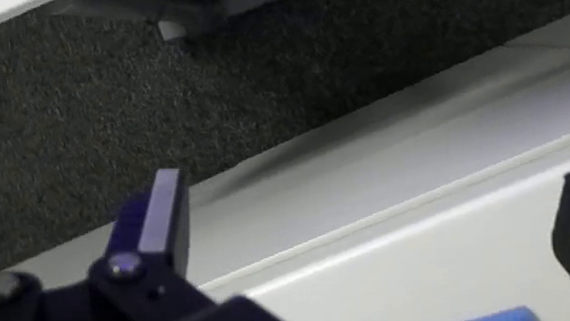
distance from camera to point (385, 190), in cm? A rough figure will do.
43
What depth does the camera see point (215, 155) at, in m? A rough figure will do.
1.34
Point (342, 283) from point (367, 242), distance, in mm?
24
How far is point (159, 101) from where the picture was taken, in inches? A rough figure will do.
53
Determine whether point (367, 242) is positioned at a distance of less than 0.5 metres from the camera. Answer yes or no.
yes
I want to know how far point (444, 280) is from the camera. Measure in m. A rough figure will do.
0.35
